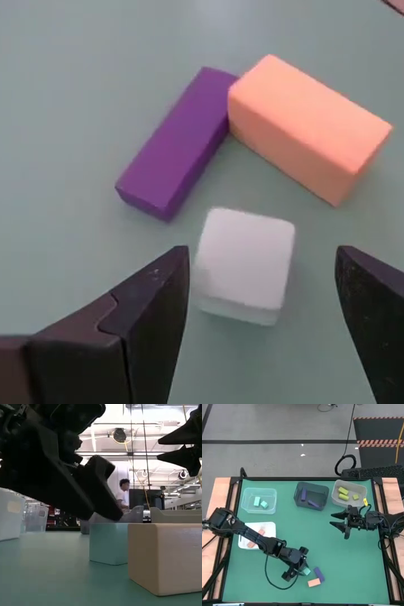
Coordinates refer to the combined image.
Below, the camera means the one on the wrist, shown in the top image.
The purple bar near 176,157 has a width of 26 mm.
Seen from the camera, the white cube near 244,266 lies at a depth of 111 mm.
Measured point to point, the white cube near 244,266 and the purple bar near 176,157 are 60 mm apart.
